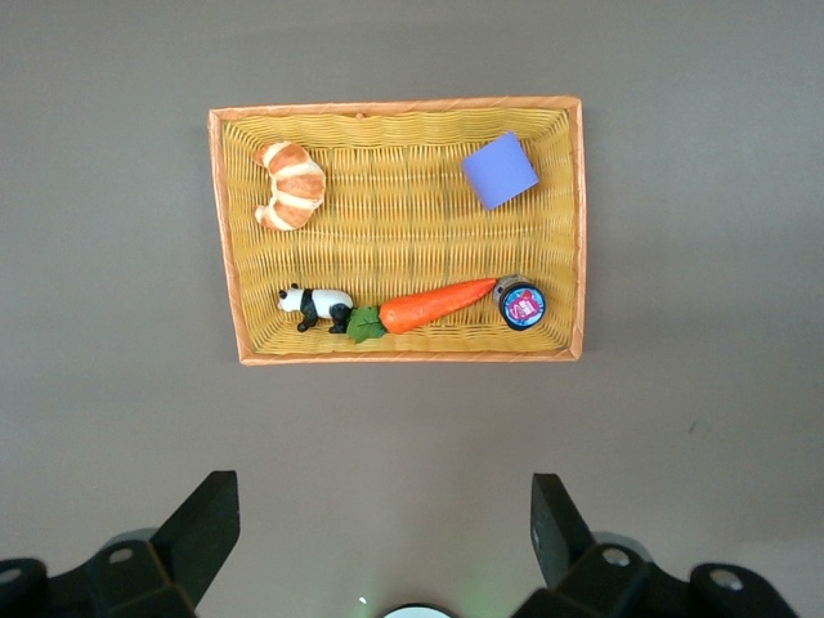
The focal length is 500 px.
Determine the physical width of the basket.
Answer:
About 27.8 cm
How far does the basket extend at its longest?
Answer:
About 39.7 cm
camera to the basket distance pls
Answer:
About 60.1 cm
